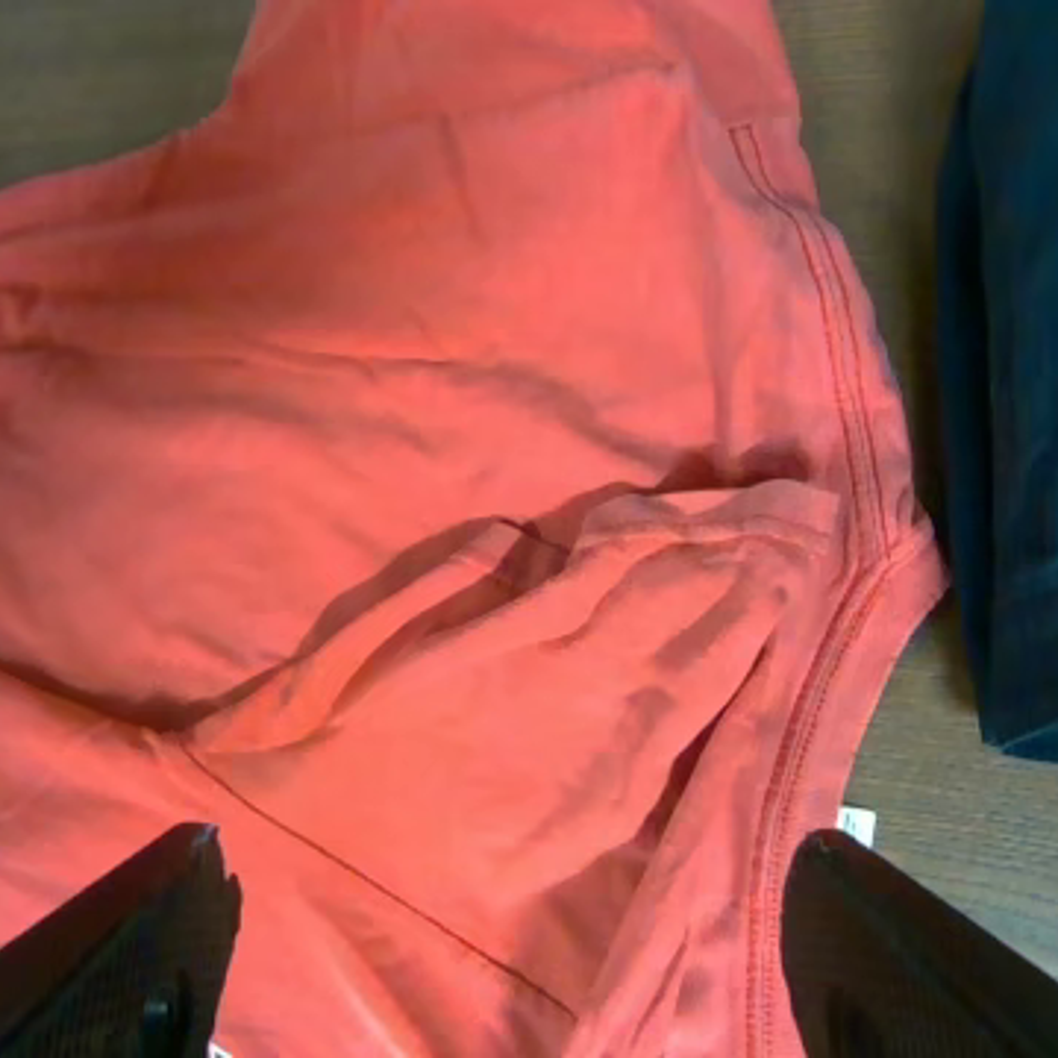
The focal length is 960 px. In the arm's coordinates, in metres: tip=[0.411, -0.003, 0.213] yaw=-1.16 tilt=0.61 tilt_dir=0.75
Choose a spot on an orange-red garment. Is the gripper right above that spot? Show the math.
Orange-red garment: at (289, 486)
Where the gripper would land: (658, 735)
Offset right in the picture ≈ -0.130 m
Offset up in the picture ≈ 0.083 m
Picture right, in the arm's axes = (cos(yaw), sin(yaw)) = (cos(-1.16), sin(-1.16)) = (0.399, -0.917)
Picture up, in the arm's axes = (-sin(yaw), cos(yaw)) = (0.917, 0.399)
Move = offset right × picture right + offset up × picture up = -0.130 × (0.399, -0.917) + 0.083 × (0.917, 0.399) = (0.024, 0.152) m
Goal = tip + move = (0.411, -0.003) + (0.024, 0.152) = (0.435, 0.149) m
Length of the move = √(0.024² + 0.152²) = 0.154 m
Lined up (within 0.02 m)? 0.154 ≥ 0.02, so no
